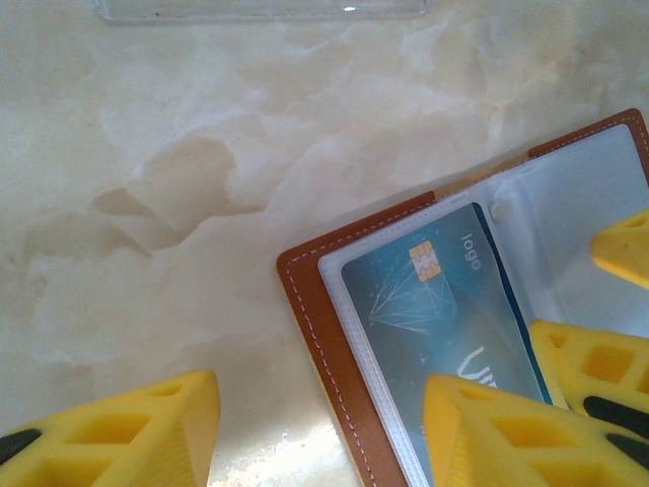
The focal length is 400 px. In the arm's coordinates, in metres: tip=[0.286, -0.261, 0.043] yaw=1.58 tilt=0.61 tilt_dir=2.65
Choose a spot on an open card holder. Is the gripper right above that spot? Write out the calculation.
Open card holder: pixel (309, 315)
Spot straight below the gripper: (290, 366)
Offset right in the image ≈ 0.003 m
Offset up in the image ≈ 0.016 m
Image right, in the arm's axes = (cos(yaw), sin(yaw)) = (cos(1.58), sin(1.58)) = (-0.009, 1.000)
Image up, in the arm's axes = (-sin(yaw), cos(yaw)) = (-1.000, -0.009)
Move = offset right × image right + offset up × image up = 0.003 × (-0.009, 1.000) + 0.016 × (-1.000, -0.009) = (-0.016, 0.003) m
Target = tip + move = (0.286, -0.261) + (-0.016, 0.003) = (0.270, -0.258) m
Length of the move = √((-0.016)² + 0.003²) = 0.016 m
Lined up (within 0.02 m)? 0.016 < 0.02, so yes
